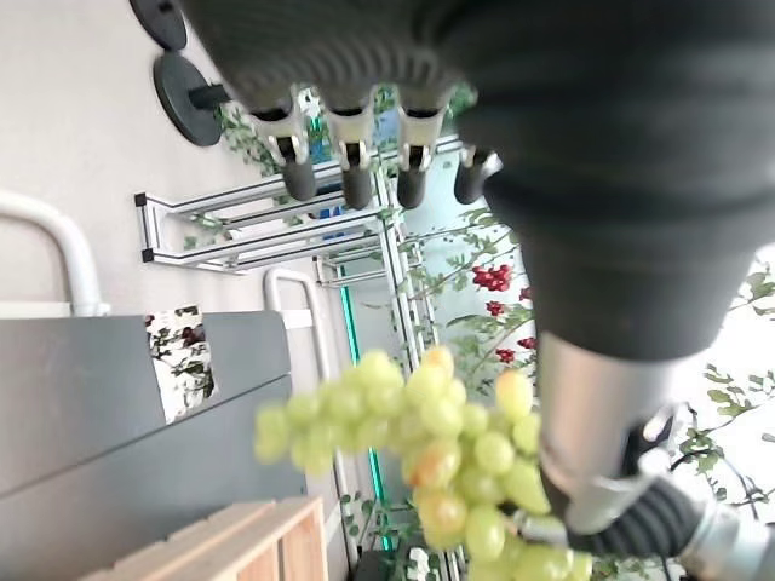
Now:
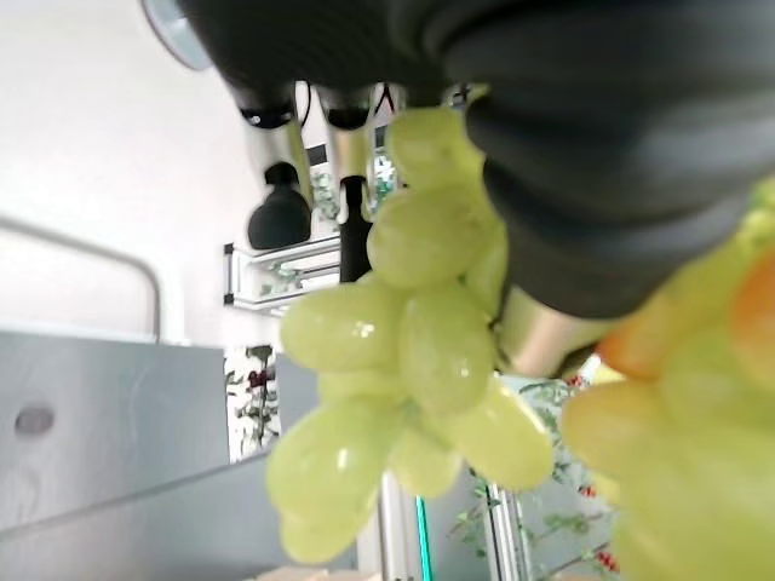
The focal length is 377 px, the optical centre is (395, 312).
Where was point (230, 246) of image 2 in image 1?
[142, 196]
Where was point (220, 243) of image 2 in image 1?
[130, 193]
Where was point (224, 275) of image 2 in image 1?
[139, 228]
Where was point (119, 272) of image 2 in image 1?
[13, 233]
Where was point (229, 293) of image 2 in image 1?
[147, 248]
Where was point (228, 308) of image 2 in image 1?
[148, 263]
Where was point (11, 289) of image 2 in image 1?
out of view
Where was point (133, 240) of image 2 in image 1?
[24, 194]
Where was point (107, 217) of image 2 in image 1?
out of view
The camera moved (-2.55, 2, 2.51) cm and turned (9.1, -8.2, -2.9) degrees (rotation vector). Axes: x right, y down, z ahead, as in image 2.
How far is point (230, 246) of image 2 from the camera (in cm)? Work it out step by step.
Match in image 1: (142, 196)
Lens distortion: small
With the camera's turn undone = (142, 196) rotated by (-9.1, 8.2, 2.9) degrees = (225, 255)
Disparity in y = 255 - 246 = 9 px, too small to triangulate
Estimated depth ≈ 104.1 cm
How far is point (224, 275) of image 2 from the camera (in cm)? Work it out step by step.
Match in image 1: (139, 228)
Lens distortion: small
With the camera's turn undone = (139, 228) rotated by (-9.1, 8.2, 2.9) degrees = (219, 283)
Disparity in y = 283 - 275 = 8 px, too small to triangulate
Estimated depth ≈ 100.9 cm
